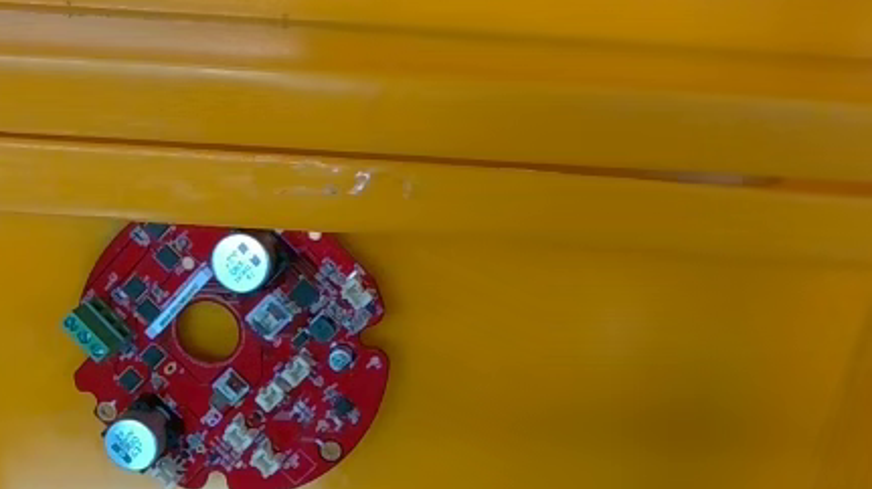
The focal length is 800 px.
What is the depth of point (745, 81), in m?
0.168
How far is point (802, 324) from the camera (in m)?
0.237
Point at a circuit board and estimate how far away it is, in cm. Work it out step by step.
Position in the image: (300, 380)
Endpoints: (86, 352), (387, 370)
Size in the image = sqrt((387 - 86)^2 + (370 - 352)^2) = 302 px
Real size ≈ 8.5 cm
Distance = focal length * real size / size in the image = 800 * 8.5 / 302 = 22.5 cm
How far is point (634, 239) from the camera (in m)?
0.159
